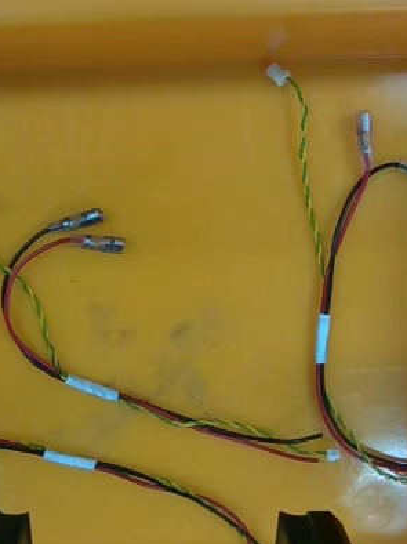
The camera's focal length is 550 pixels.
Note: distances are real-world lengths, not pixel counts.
1. So how far is the point at [377, 155] from the point at [128, 482]? Answer in a sentence.
The actual distance between the point at [377, 155] and the point at [128, 482] is close to 0.181 meters.
2. Estimate the distance from the camera to the point at [189, 385]. Answer in a sentence.
Looking through the camera, the point at [189, 385] is about 0.243 meters away.
3. Camera distance of the point at [137, 253]? Answer in a sentence.
Looking through the camera, the point at [137, 253] is about 0.225 meters away.
4. Taking depth into account, what's the distance between the point at [374, 91] and the point at [202, 359]? Answer in a sentence.
Measured in 3D, the distance from the point at [374, 91] to the point at [202, 359] is 0.131 meters.
5. Is the camera closer to the point at [123, 200] than to the point at [128, 482]? Yes or no?
yes
6. Give me the depth of the point at [377, 155]. Answer in a sentence.
From the lens, the point at [377, 155] is about 0.226 meters away.
7. What distance separates the point at [189, 385] from the point at [137, 253]? Answer in a sentence.
The vector from the point at [189, 385] to the point at [137, 253] has a length of 0.065 meters.
